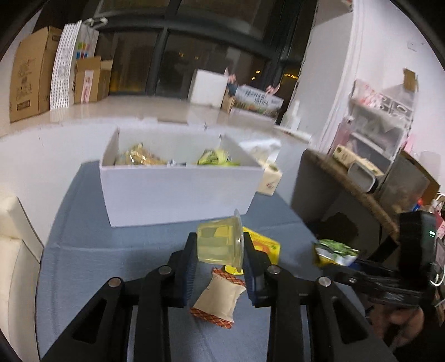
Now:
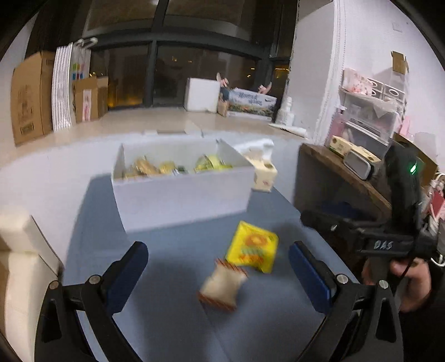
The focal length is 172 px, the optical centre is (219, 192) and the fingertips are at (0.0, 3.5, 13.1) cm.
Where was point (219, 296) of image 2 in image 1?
[216, 312]
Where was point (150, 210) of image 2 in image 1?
[141, 205]
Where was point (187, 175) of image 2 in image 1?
[187, 168]
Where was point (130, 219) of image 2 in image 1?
[118, 213]
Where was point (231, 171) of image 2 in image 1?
[237, 169]
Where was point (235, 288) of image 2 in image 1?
[234, 303]
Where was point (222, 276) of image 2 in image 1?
[220, 289]
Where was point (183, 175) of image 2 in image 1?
[183, 167]
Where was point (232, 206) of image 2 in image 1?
[234, 207]
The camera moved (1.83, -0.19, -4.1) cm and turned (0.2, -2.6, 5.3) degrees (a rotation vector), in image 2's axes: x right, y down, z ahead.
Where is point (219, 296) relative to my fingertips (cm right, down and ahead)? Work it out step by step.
In image 1: (216, 312)
Lens distortion: too large to triangulate
Estimated depth: about 22.2 cm
Right of the camera: about 0.0 cm
Down from the camera: about 15.5 cm
Offset = (right, down, depth) - fingertips = (0.0, 15.5, 22.2) - (0.0, 3.5, 13.1) = (0.0, 12.0, 9.1) cm
Between the fingers? no
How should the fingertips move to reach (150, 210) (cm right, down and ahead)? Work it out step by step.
In image 1: (141, 205)
Lens distortion: small
Without the rotation = (141, 205) rotated by (-0.2, 2.6, -5.3) degrees = (152, 212)
Shift in x = 152 - 150 = 2 px, too small to triangulate
Estimated depth: about 30.1 cm
Right of the camera: about -13.0 cm
Down from the camera: about 3.4 cm
Offset = (right, down, depth) - fingertips = (-13.0, 3.4, 30.1) - (0.0, 3.5, 13.1) = (-13.0, -0.1, 17.0) cm
Between the fingers? no
